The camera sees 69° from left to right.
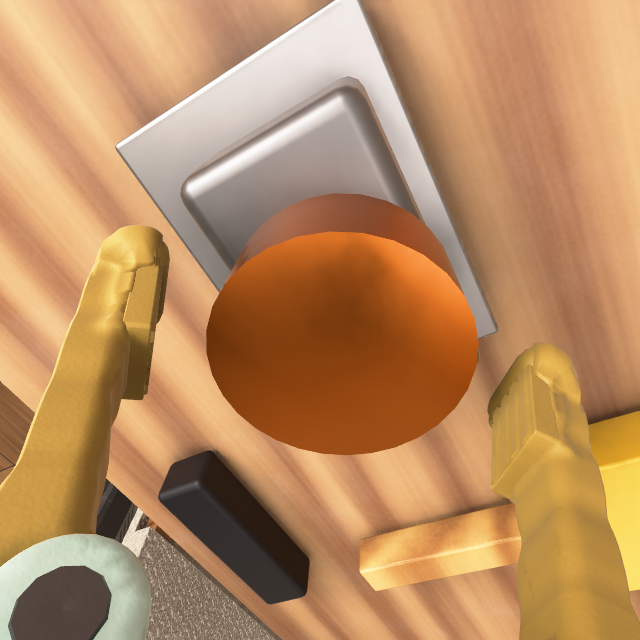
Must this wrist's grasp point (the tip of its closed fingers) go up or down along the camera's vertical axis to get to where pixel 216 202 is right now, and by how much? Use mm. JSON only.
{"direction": "up", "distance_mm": 35}

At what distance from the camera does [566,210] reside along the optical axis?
201 millimetres

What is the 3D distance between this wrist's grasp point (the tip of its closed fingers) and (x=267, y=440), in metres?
0.17

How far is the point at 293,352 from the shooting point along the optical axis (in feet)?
0.39

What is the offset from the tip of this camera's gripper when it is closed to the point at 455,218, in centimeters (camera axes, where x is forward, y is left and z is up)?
(7.1, -5.4, 4.7)

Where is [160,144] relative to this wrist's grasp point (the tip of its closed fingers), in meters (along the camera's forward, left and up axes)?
(0.032, 0.064, 0.066)

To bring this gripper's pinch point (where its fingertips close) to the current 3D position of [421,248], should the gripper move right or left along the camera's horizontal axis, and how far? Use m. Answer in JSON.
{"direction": "right", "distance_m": 0.017}

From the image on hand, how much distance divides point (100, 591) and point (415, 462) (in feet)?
0.84

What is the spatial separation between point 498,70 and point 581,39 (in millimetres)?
30

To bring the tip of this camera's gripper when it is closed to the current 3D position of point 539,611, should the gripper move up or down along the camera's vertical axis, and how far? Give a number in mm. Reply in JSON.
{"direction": "down", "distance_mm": 47}

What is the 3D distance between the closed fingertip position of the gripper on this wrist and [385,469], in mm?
185

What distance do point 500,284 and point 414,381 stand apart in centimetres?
12.3

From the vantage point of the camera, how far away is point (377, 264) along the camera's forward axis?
105 millimetres

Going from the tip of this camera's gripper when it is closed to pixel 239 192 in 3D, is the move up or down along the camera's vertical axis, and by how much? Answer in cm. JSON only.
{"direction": "up", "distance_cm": 3.8}

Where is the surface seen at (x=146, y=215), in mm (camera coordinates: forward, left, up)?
(215, 81, 49)

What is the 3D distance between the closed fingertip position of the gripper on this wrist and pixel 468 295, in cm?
7.9

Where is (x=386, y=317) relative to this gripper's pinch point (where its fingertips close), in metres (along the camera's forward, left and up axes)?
(-0.025, -0.010, 0.003)

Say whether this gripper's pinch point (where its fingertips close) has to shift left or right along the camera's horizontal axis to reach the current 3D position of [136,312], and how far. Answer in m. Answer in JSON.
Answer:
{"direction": "left", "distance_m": 0.044}

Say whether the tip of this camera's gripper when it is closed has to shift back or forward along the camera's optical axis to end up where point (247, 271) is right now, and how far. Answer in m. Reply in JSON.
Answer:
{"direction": "back", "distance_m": 0.027}

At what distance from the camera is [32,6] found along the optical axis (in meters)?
0.17
